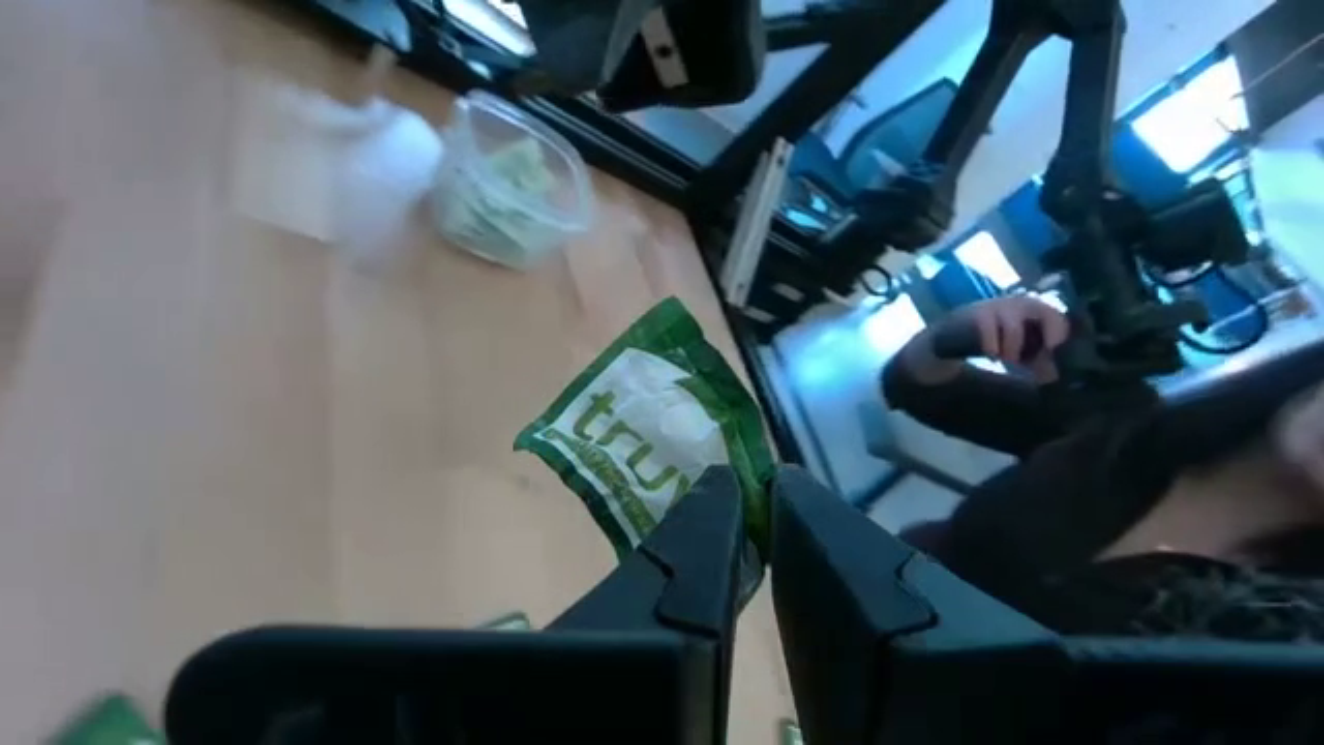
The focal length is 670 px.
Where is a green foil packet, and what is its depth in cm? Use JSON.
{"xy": [646, 439], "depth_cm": 11.0}
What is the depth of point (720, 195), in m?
0.628
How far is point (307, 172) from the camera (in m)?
0.336
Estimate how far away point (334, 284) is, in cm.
31.0
